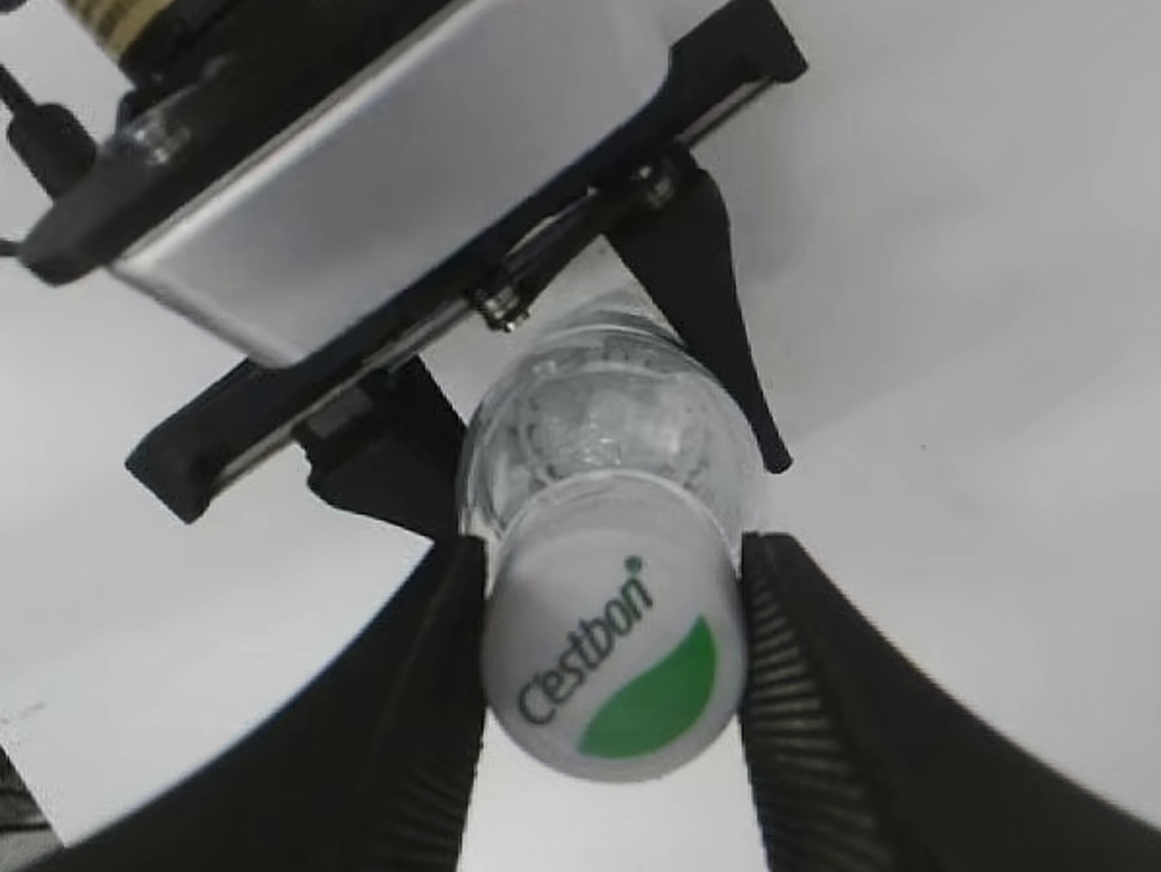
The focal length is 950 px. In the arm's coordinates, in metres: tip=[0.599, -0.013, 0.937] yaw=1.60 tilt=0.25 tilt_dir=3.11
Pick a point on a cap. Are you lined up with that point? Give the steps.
Cap: at (618, 647)
Where the gripper would land: (617, 609)
Offset right in the image ~ -0.001 m
Offset up in the image ~ 0.002 m
Image right, in the arm's axes = (cos(yaw), sin(yaw)) = (cos(1.60), sin(1.60)) = (-0.029, 1.000)
Image up, in the arm's axes = (-sin(yaw), cos(yaw)) = (-1.000, -0.029)
Move = offset right * image right + offset up * image up = -0.001 * (-0.029, 1.000) + 0.002 * (-1.000, -0.029) = (-0.002, -0.001) m
New position = tip + move = (0.599, -0.013) + (-0.002, -0.001) = (0.597, -0.014) m
Distance to move = sqrt((-0.002)**2 + (-0.001)**2) = 0.002 m
Lined up (within 0.02 m)? 0.002 < 0.02, so yes
